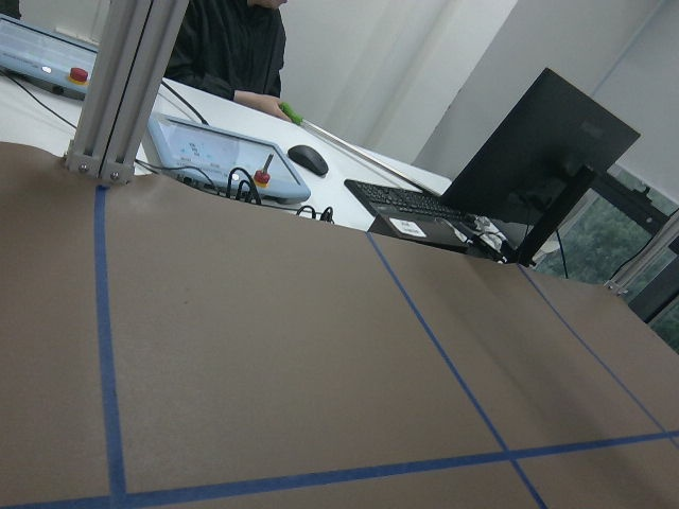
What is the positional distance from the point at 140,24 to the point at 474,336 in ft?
1.742

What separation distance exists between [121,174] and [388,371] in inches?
13.87

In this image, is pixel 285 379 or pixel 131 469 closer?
pixel 131 469

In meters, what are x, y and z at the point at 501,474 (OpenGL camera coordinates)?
(0.168, -0.227, -0.512)

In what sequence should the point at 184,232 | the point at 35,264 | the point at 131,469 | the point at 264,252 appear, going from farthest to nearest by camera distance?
the point at 264,252, the point at 184,232, the point at 35,264, the point at 131,469

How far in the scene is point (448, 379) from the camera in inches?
22.37

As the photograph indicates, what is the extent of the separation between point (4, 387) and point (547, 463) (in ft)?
1.744

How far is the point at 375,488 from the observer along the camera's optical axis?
41.6 centimetres

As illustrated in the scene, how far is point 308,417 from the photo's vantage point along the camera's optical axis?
1.423 feet

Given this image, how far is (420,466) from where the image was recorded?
458 millimetres

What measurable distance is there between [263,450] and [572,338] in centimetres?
60.9

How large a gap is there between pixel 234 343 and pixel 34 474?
182mm

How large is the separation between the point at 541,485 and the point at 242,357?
0.352 m

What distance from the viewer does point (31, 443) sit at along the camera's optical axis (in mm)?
304

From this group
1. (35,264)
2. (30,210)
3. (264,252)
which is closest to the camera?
(35,264)

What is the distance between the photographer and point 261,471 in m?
0.375

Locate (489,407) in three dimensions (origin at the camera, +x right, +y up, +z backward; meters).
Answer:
(0.173, -0.175, -0.570)

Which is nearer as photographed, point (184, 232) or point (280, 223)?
point (184, 232)

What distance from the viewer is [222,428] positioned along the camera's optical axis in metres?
0.379

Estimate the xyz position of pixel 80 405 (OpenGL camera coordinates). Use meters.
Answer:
(-0.178, -0.103, -0.338)

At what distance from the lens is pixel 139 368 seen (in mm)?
378

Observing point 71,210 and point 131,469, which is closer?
point 131,469

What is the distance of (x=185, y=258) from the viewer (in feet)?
1.614
